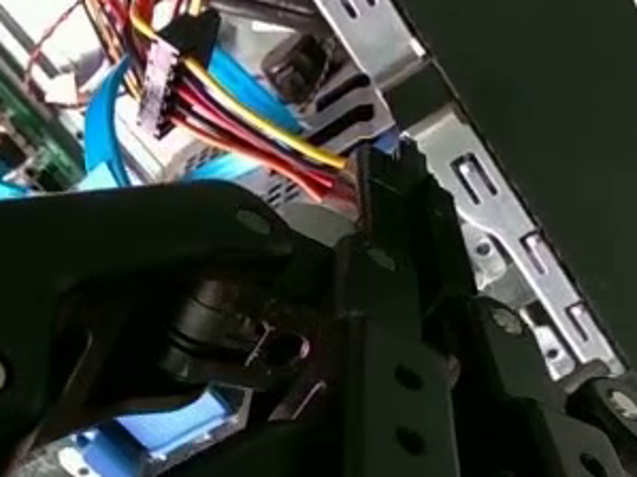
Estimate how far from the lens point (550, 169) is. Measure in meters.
About 0.170 m

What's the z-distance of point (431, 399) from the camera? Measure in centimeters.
About 9.1 cm

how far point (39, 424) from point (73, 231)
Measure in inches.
About 1.1 in

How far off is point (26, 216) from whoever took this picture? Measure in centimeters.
About 9.3 cm

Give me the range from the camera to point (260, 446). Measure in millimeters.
About 84 mm

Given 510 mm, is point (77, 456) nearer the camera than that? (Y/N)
Y

